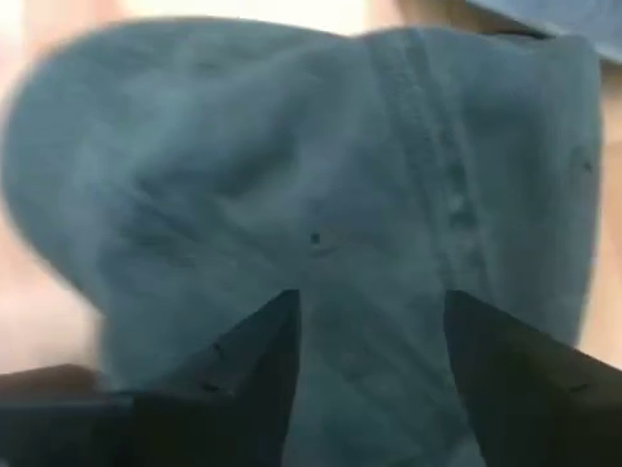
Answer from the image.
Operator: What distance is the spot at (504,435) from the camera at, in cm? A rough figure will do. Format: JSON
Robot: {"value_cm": 7}
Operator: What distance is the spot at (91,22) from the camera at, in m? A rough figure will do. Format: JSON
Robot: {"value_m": 0.21}
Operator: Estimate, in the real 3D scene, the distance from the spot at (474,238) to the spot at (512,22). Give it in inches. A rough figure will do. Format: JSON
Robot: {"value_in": 3}
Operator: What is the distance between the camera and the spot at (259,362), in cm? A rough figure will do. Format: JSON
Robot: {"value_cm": 7}
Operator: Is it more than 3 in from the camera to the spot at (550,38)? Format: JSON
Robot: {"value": true}
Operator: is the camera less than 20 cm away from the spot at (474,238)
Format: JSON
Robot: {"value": true}
